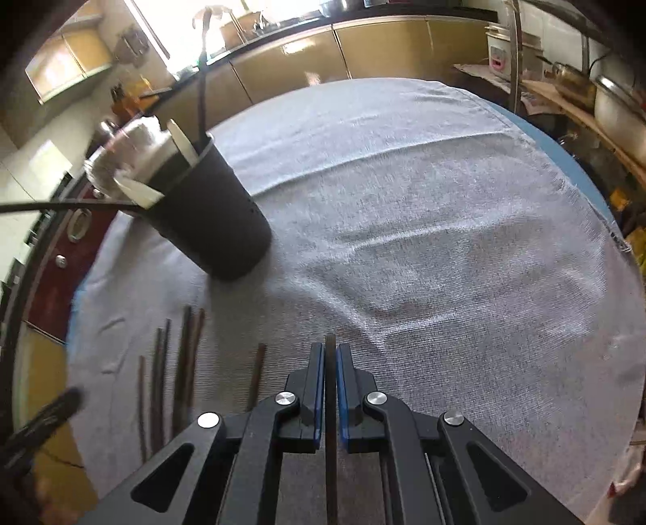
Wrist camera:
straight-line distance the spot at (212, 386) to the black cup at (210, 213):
125 mm.
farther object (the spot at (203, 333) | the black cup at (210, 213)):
The spot at (203, 333).
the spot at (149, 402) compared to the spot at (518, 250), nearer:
The spot at (518, 250).
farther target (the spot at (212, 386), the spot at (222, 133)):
The spot at (222, 133).
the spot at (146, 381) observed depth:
182 mm.
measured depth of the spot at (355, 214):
197 mm.
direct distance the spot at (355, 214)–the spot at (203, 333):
161 mm.
